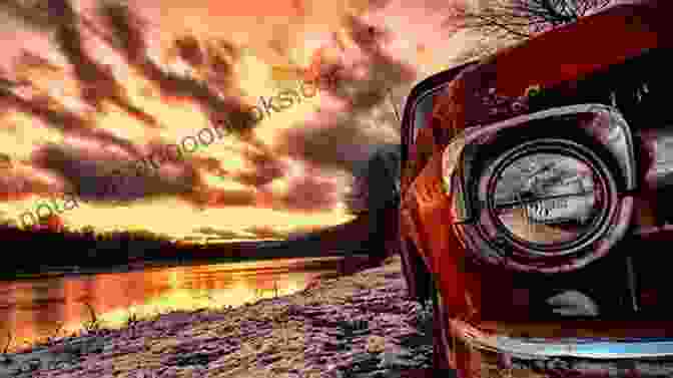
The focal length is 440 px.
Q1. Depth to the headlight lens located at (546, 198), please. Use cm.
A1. Around 64.5 centimeters.

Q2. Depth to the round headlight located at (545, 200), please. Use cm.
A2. Around 64.5 centimeters.

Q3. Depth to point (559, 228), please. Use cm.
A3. Around 63.6 centimeters.

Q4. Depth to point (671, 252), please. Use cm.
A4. Around 58.0 centimeters.

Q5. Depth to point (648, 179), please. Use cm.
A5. Around 59.1 centimeters.

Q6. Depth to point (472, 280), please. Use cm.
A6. Around 66.9 centimeters.

